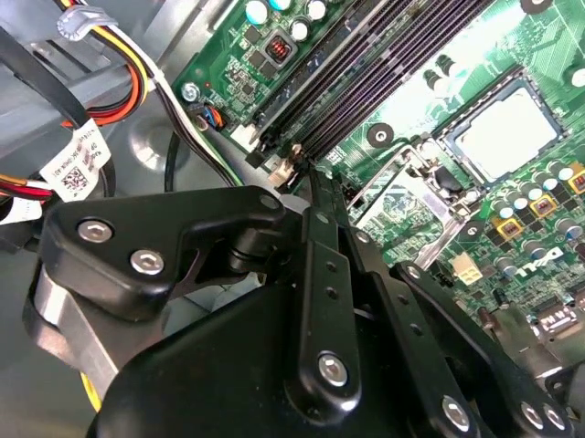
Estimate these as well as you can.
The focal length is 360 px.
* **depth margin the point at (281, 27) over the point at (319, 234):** 2.6 cm
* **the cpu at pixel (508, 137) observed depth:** 15.5 cm
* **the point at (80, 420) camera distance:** 15.9 cm
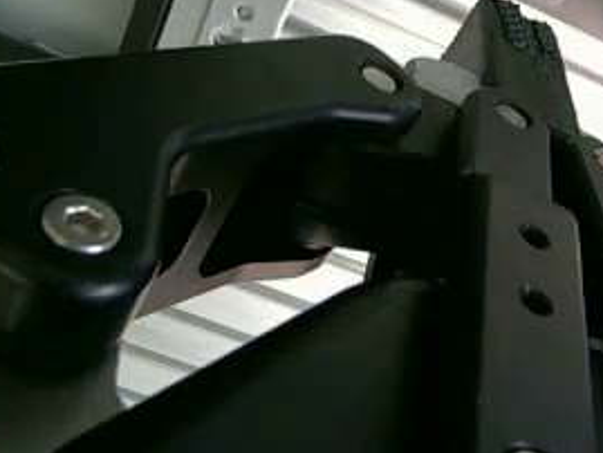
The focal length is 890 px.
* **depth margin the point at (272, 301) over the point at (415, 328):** 42.5 cm
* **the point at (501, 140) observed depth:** 11.0 cm
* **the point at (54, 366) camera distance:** 7.9 cm
